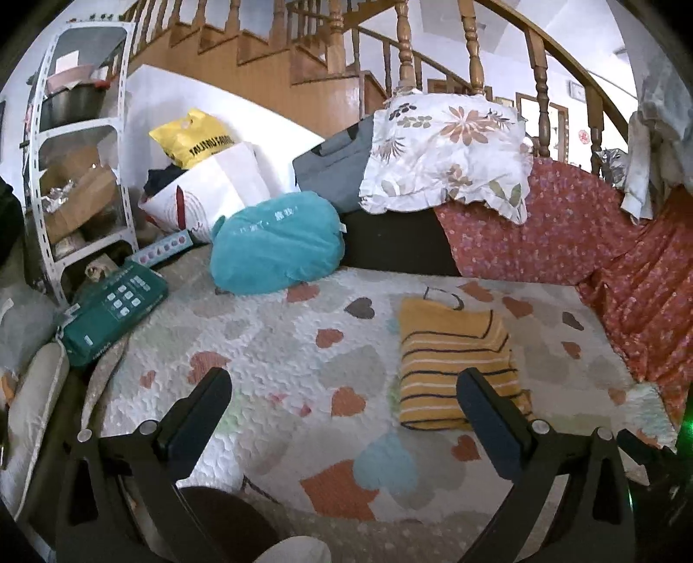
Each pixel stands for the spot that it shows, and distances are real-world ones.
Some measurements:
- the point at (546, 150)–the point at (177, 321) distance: 120.6cm
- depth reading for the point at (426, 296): 63.6cm
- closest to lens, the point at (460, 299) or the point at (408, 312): The point at (408, 312)
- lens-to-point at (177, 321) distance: 54.7cm
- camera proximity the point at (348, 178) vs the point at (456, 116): The point at (456, 116)
